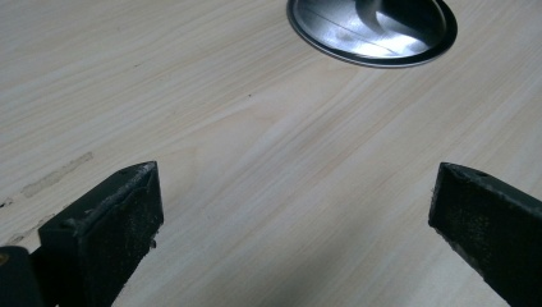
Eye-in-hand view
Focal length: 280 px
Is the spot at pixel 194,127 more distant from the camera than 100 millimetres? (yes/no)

Yes

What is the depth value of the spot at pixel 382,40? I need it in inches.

8.8 inches

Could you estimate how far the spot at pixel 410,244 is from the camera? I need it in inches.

5.5 inches

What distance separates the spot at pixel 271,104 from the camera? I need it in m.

0.190 metres

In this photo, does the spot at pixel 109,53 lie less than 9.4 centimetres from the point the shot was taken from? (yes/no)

No

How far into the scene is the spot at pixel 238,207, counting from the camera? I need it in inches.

5.9 inches

